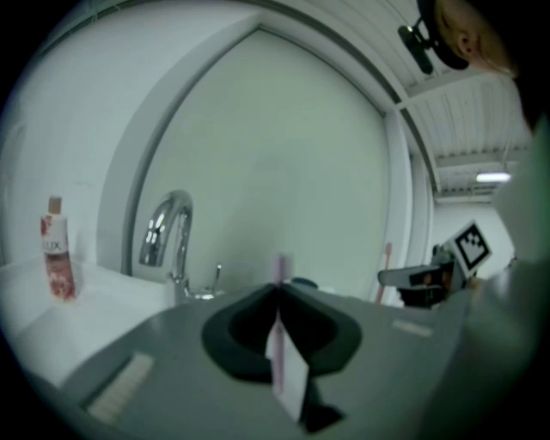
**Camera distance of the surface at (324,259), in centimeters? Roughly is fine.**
61 cm

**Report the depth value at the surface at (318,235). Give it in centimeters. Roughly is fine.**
59 cm

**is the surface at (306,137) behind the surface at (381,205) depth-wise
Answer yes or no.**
no

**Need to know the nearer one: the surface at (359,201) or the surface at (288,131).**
the surface at (288,131)

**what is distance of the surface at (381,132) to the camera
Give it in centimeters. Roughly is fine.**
92 cm

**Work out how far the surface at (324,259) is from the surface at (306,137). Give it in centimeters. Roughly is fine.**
61 cm

